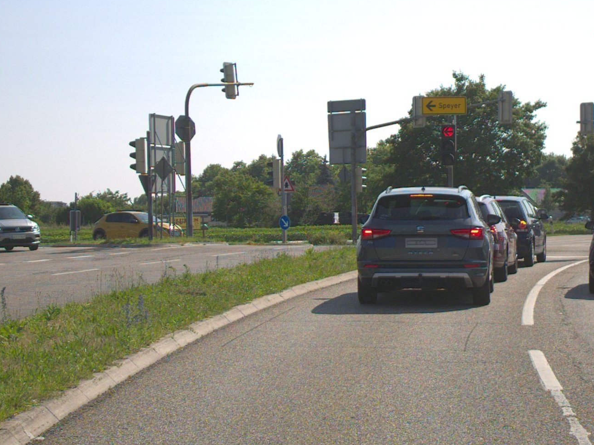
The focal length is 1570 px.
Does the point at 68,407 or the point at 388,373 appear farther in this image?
the point at 388,373

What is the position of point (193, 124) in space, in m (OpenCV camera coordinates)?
(-3.62, -3.40, 54.62)

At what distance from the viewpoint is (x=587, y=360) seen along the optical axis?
46.3 ft

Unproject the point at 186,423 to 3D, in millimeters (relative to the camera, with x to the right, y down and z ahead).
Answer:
(-719, 1306, 10221)

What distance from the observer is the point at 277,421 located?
1019 cm

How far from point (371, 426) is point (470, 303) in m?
11.3

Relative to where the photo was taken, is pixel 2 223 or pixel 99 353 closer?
pixel 99 353

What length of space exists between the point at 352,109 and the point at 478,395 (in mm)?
58505

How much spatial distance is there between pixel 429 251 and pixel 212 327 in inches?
188

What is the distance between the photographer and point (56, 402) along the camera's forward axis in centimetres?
1040

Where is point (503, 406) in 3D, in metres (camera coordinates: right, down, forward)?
(1.45, 1.28, 11.01)

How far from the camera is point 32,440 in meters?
9.27

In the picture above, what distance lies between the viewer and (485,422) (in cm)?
1023

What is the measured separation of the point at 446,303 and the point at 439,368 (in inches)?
306

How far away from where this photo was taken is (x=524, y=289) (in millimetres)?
24023

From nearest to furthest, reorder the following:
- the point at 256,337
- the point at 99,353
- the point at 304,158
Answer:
the point at 99,353
the point at 256,337
the point at 304,158

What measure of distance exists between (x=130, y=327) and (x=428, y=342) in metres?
3.16

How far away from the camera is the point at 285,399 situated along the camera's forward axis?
11.3 metres

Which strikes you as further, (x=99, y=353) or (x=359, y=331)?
(x=359, y=331)

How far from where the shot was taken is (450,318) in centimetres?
1870

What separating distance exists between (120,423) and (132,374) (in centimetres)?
231

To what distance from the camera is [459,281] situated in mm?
20426

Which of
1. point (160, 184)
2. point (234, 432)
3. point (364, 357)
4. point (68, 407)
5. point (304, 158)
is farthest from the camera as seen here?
point (304, 158)
